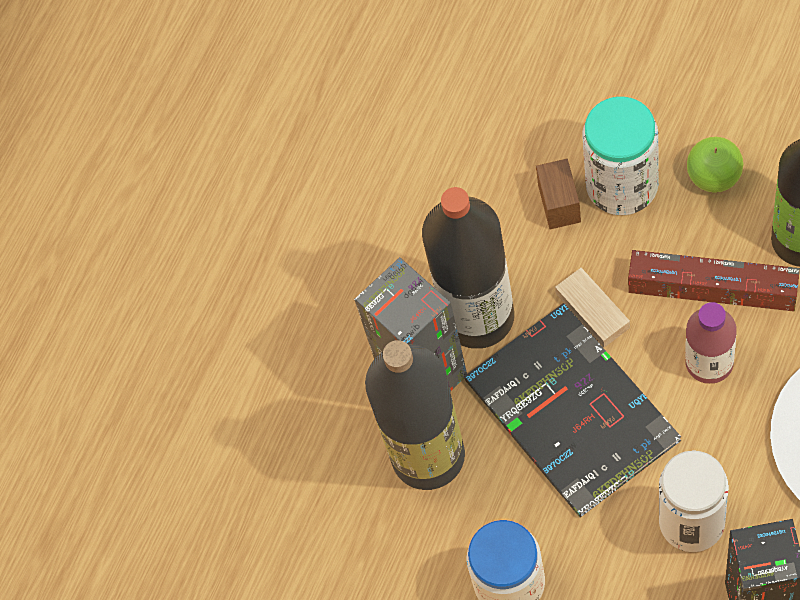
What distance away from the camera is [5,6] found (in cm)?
276.8

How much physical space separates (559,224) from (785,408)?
0.360m

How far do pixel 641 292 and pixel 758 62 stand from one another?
351mm

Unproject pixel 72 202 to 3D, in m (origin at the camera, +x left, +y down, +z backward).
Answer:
(0.417, -0.124, -2.633)

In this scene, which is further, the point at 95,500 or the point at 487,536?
the point at 95,500

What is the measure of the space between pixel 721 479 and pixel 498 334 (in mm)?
363

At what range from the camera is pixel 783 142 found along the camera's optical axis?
100.43 inches

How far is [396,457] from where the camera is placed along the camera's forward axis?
2344 mm

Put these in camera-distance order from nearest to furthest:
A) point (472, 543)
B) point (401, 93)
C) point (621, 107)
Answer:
point (472, 543) < point (621, 107) < point (401, 93)

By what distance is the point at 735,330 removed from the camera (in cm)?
235.1

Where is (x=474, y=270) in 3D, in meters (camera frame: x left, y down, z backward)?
(-0.082, -0.033, -2.287)

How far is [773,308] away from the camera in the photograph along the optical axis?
246.0cm

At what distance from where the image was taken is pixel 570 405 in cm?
242.8

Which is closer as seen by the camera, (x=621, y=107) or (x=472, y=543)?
(x=472, y=543)

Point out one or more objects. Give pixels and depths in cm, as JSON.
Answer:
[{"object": "block", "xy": [558, 193], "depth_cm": 249.7}, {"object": "bottle", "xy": [470, 267], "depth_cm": 227.8}]

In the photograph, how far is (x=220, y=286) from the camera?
2.560 m

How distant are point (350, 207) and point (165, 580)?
20.47 inches

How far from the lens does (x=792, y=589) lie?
7.088 ft
